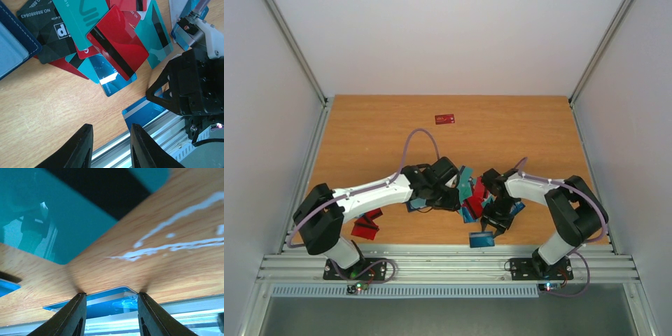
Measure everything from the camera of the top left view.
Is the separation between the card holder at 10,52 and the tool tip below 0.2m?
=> Yes.
